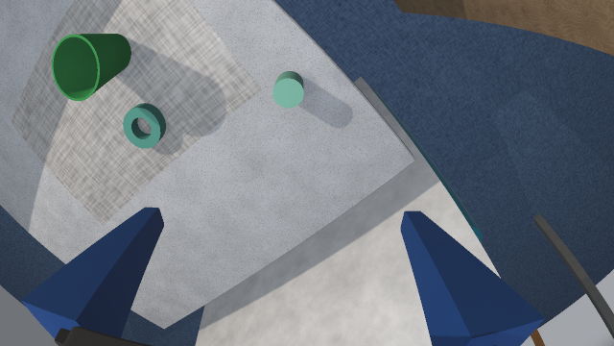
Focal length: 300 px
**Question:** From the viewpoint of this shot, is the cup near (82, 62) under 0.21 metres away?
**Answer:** No

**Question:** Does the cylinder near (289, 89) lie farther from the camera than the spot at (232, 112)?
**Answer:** No

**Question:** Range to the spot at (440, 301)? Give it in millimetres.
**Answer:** 80 millimetres

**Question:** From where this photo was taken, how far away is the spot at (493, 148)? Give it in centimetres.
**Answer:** 136.7 centimetres

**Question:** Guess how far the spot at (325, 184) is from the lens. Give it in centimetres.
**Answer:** 42.6 centimetres

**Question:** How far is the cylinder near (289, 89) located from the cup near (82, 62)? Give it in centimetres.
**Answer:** 27.0 centimetres

